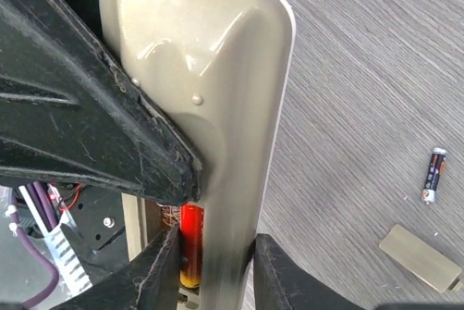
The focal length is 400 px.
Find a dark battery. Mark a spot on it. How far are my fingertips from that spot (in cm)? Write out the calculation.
Where the fingertips would meet: pixel (216, 241), depth ≈ 14.9 cm
Dark battery: pixel (439, 153), depth ≈ 30.0 cm
Ahead = object depth - fingertip depth = 30.0 - 14.9 = 15.1 cm
Right of the fingertips ≈ 16.5 cm
Down from the fingertips ≈ -4.9 cm
Total distance = √(ahead² + right² + down²) = √(15.1² + 16.5² + (-4.9)²) = 22.9 cm
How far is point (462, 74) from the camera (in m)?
0.311
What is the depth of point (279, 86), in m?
0.098
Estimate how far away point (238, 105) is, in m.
0.098
